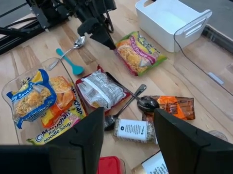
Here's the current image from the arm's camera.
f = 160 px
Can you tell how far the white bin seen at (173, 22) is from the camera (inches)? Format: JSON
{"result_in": 21.1}
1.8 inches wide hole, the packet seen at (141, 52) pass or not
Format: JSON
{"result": false}
